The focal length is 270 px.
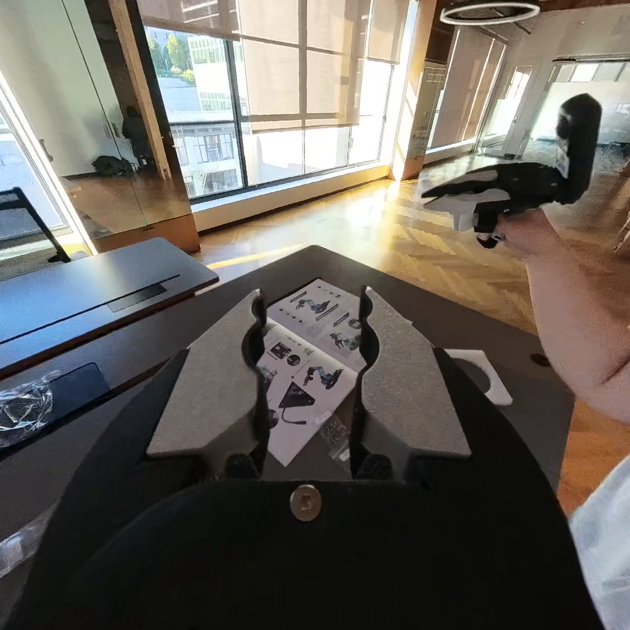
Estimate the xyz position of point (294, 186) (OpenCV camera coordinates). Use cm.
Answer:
(-31.1, -203.6, 427.0)

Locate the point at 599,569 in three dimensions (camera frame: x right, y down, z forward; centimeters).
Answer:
(27.8, 24.8, 26.4)

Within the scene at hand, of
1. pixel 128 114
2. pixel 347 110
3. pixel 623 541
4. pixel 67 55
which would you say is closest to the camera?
pixel 623 541

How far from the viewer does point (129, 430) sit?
67mm

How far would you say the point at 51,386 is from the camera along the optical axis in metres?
0.472

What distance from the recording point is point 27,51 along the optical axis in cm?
171.0

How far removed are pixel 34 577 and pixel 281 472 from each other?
14.66 inches

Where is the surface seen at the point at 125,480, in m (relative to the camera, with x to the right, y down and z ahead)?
(-0.040, 0.035, 0.057)

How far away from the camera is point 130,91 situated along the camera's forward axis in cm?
212.2

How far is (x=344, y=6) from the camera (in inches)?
148.14

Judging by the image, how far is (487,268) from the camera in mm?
3025

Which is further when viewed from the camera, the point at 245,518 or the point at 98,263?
the point at 98,263

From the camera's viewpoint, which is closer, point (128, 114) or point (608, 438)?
point (608, 438)

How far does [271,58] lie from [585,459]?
16.129ft

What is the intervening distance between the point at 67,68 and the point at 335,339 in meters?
2.776

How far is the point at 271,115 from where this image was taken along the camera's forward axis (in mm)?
3776

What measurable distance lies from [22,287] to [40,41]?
5.476ft

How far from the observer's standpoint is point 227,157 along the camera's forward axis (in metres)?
3.614

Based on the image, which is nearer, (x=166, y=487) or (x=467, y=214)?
(x=166, y=487)

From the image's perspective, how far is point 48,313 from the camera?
4.052ft

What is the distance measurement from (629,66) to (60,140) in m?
8.388

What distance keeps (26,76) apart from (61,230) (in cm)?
131.3

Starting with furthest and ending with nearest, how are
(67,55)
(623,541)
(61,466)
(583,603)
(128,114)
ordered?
(128,114)
(67,55)
(61,466)
(623,541)
(583,603)
